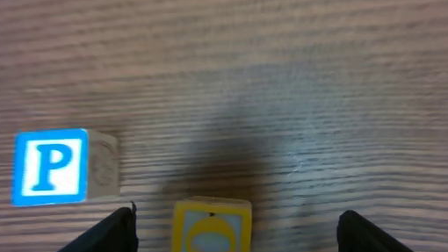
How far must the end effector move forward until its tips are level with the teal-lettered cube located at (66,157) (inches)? around 1.0 in
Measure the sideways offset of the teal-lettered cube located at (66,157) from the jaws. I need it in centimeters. left: 7.2 cm
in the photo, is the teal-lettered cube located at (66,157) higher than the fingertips yes
